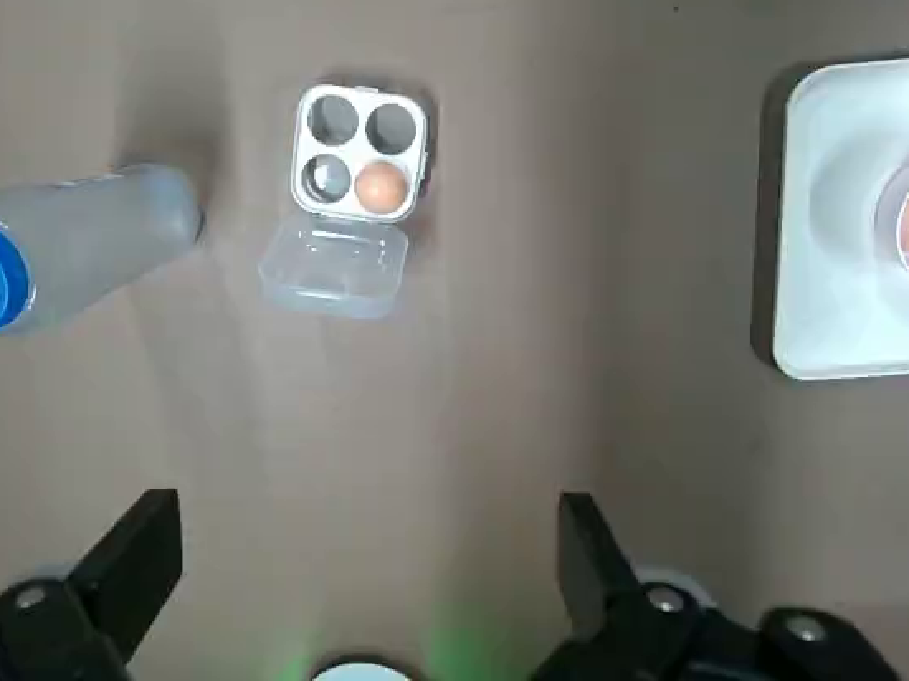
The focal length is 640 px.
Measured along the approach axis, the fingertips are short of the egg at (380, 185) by 0.356 meters.
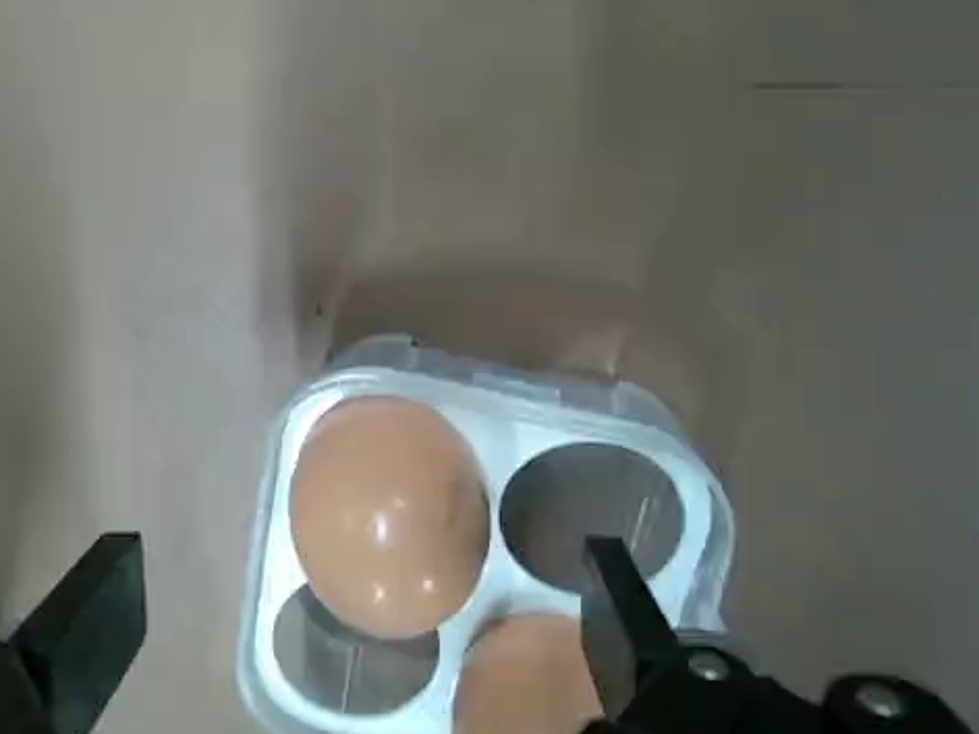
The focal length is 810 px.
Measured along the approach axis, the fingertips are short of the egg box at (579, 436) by 0.014 meters.
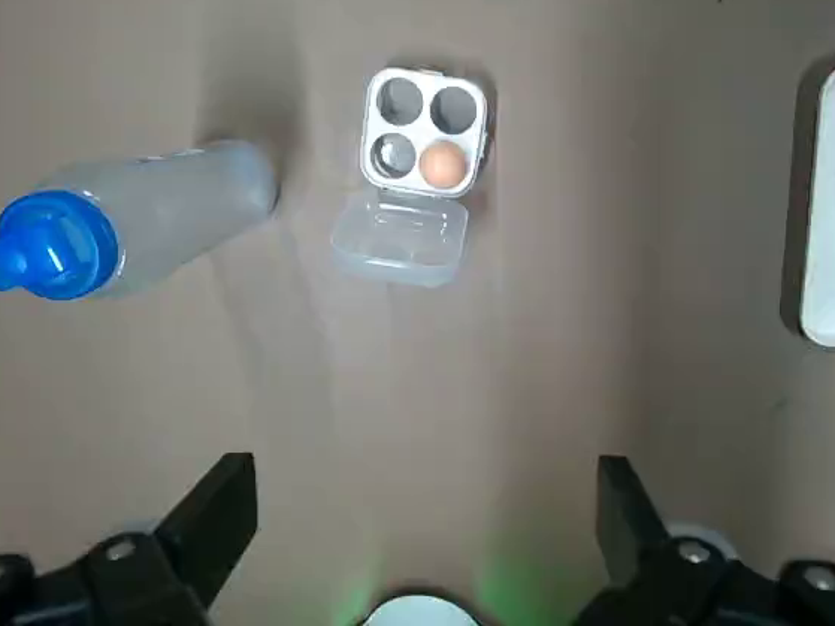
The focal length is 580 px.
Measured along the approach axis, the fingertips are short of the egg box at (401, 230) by 0.334 meters.
